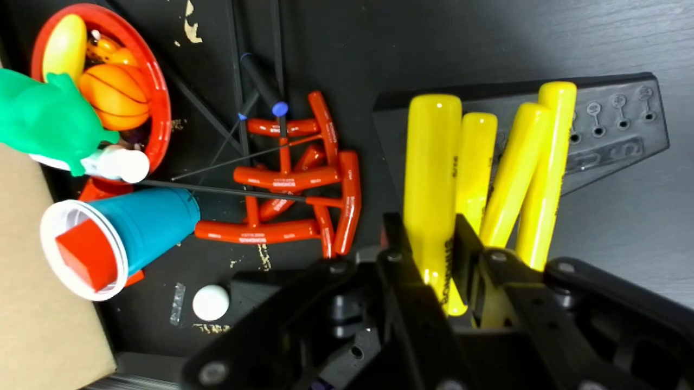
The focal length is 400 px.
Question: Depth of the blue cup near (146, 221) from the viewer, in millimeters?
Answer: 385 millimeters.

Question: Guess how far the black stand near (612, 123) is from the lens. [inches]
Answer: Maybe 10.6 inches.

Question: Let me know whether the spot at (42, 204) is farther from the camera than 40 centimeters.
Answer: Yes

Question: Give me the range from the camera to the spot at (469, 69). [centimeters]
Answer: That's 31.7 centimeters.

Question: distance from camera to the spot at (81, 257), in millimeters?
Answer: 346 millimeters or so.

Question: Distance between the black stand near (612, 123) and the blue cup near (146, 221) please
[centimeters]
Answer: Looks like 39.9 centimeters.

